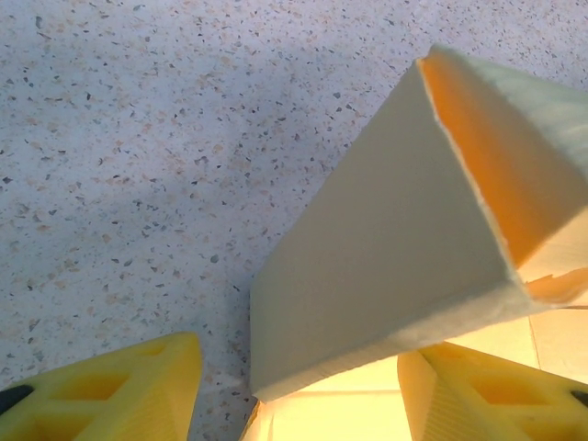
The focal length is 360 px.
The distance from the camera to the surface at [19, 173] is 13.1 cm.
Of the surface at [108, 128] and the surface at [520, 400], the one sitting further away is the surface at [108, 128].
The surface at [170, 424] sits 7.4 cm from the camera.
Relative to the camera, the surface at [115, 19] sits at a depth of 16.3 cm.
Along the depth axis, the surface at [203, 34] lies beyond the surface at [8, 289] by 5.8 cm.
